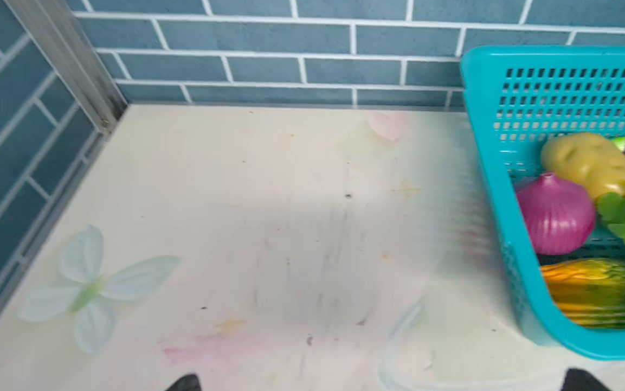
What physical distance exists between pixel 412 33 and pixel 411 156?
13.1 cm

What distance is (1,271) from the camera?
0.430 meters

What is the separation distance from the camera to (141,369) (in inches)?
12.07

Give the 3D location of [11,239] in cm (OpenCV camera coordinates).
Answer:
(-29.9, 3.9, 44.1)

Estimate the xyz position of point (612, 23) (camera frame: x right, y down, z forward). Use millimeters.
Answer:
(333, -178, 342)

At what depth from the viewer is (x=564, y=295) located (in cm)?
24.0

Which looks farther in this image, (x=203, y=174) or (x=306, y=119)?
(x=306, y=119)

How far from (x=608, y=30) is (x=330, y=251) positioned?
1.259ft

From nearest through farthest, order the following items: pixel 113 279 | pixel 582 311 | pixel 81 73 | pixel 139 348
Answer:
pixel 582 311 < pixel 139 348 < pixel 113 279 < pixel 81 73

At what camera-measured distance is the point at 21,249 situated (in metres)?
0.449

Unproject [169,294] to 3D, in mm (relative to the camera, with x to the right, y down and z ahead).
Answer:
(-114, 76, 338)

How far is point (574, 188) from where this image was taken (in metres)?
0.262

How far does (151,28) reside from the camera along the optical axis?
44.0 centimetres

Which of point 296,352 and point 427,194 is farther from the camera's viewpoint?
point 427,194

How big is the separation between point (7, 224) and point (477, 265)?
0.471 metres

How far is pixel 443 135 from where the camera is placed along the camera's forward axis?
402mm

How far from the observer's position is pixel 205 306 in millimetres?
328

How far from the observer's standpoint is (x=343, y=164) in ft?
1.296

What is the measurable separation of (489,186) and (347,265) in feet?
0.480

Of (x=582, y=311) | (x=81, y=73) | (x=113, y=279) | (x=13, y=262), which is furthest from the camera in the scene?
(x=81, y=73)

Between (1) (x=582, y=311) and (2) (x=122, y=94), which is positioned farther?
(2) (x=122, y=94)

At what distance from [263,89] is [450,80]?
0.785ft

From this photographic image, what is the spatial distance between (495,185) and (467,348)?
126 mm
